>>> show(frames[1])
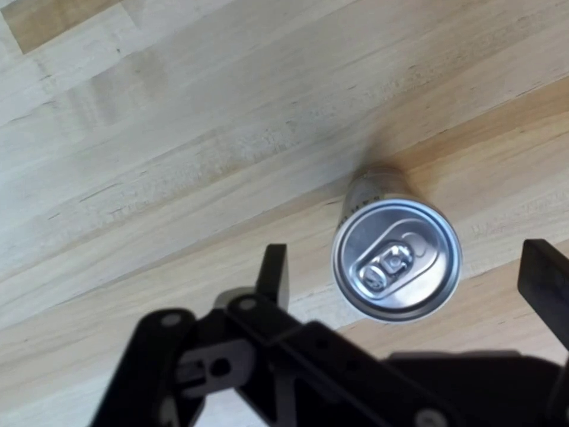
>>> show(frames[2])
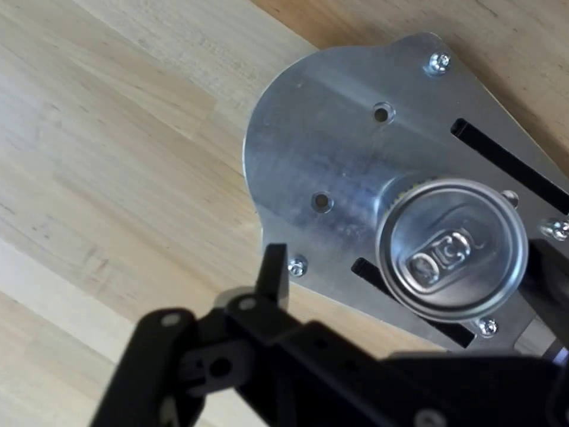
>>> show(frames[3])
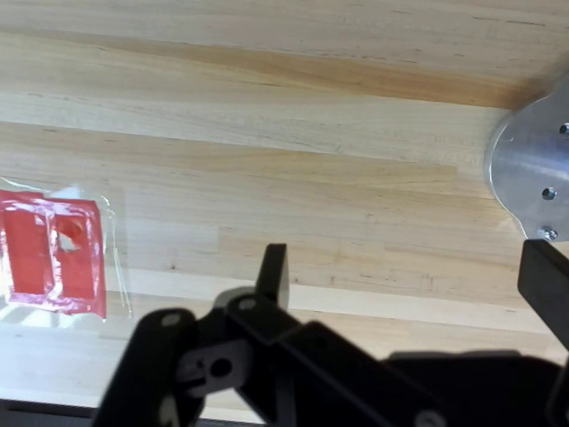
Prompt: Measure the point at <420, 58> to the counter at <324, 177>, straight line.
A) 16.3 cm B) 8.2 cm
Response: A

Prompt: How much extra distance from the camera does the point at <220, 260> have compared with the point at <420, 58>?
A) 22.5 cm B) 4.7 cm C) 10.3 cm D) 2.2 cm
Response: C

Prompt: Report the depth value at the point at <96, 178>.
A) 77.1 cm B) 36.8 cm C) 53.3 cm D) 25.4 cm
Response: C

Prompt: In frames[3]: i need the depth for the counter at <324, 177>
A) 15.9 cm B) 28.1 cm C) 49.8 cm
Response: C

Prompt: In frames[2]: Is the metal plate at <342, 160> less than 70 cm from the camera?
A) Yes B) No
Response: A

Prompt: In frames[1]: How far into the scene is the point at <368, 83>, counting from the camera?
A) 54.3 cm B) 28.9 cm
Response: B

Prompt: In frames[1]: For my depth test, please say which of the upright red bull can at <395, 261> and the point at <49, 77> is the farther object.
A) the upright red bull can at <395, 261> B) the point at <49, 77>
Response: B

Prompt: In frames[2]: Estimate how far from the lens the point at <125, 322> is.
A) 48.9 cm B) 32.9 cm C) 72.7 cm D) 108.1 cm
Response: B

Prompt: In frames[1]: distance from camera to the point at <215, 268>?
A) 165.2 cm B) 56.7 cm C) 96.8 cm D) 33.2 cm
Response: D

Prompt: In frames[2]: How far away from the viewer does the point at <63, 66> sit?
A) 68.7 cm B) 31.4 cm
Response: B

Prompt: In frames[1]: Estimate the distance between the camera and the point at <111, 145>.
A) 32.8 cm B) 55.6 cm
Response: A

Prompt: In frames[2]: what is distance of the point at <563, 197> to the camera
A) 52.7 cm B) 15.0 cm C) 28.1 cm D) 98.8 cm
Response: C

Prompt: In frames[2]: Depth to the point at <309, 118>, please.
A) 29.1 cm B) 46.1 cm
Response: A

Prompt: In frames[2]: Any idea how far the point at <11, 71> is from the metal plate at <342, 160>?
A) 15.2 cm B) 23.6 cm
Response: B

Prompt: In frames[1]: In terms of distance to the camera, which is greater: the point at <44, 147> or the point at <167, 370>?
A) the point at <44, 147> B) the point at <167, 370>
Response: A

